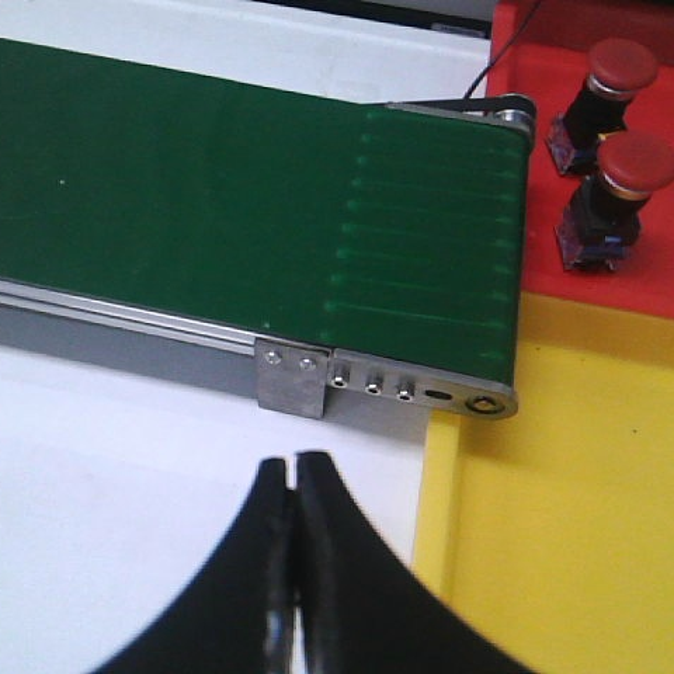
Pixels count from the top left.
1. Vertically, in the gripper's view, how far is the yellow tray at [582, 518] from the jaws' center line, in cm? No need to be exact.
13cm down.
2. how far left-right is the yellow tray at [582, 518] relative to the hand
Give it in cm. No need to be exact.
13cm right.
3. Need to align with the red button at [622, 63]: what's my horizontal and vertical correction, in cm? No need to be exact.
18cm right / 7cm up.
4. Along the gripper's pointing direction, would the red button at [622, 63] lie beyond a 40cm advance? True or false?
False.
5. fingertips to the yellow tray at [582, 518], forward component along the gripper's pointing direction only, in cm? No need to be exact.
18cm.
